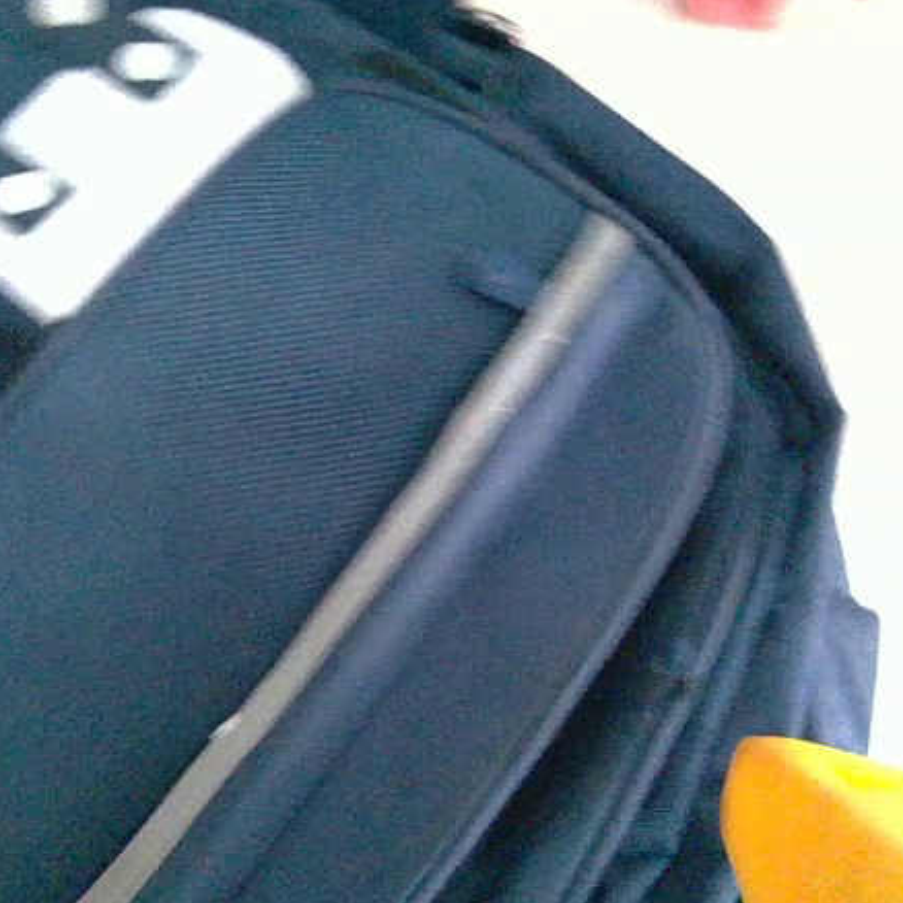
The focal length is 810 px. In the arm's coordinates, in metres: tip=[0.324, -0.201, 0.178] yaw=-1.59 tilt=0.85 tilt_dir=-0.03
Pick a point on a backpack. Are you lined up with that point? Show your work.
Backpack: at (244, 407)
Where the gripper would land, going straight down: (343, 797)
Offset right in the picture ≈ -0.027 m
Offset up in the picture ≈ 0.096 m
Picture right, in the arm's axes = (cos(yaw), sin(yaw)) = (cos(-1.59), sin(-1.59)) = (-0.019, -1.000)
Picture up, in the arm's axes = (-sin(yaw), cos(yaw)) = (1.000, -0.019)
Move = offset right × picture right + offset up × picture up = -0.027 × (-0.019, -1.000) + 0.096 × (1.000, -0.019) = (0.097, 0.025) m
New position = tip + move = (0.324, -0.201) + (0.097, 0.025) = (0.421, -0.176) m
Length of the move = √(0.097² + 0.025²) = 0.100 m
Lined up (within 0.02 m)? 0.100 ≥ 0.02, so no
